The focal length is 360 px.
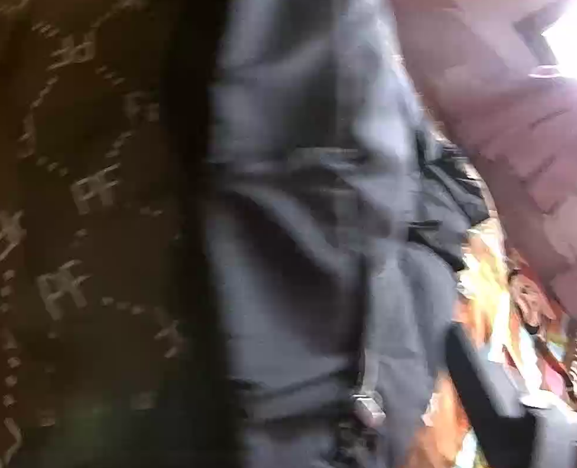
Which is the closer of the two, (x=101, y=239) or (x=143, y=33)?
(x=101, y=239)

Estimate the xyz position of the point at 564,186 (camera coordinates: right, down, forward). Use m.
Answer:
(0.928, -0.165, 0.965)

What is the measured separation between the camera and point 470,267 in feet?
1.466

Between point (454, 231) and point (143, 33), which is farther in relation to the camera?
point (454, 231)

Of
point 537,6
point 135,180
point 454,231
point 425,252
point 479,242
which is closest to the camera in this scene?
point 135,180

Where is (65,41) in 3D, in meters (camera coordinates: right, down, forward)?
(-0.161, -0.131, 0.191)

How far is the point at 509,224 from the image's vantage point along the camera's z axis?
3.672ft

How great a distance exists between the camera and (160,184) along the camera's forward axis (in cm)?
21.5

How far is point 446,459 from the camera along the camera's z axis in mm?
237

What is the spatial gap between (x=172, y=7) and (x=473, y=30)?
117.4 centimetres

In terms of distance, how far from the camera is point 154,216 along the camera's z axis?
20.4cm

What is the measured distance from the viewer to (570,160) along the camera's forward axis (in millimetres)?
927

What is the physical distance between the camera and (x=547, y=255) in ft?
3.569

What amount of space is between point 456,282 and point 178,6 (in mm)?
364

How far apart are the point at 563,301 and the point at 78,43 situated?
57.62 inches

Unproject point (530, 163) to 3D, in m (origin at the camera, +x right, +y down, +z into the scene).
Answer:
(0.779, -0.235, 0.981)

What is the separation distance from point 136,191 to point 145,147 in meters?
0.033

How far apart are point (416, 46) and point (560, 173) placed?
68.2 cm

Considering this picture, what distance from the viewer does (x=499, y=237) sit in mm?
565

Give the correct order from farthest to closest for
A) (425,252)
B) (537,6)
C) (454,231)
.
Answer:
(537,6) > (454,231) > (425,252)

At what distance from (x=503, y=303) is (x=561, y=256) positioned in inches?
34.48

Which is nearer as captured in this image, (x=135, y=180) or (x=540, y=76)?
(x=135, y=180)

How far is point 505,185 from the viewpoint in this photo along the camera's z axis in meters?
1.075
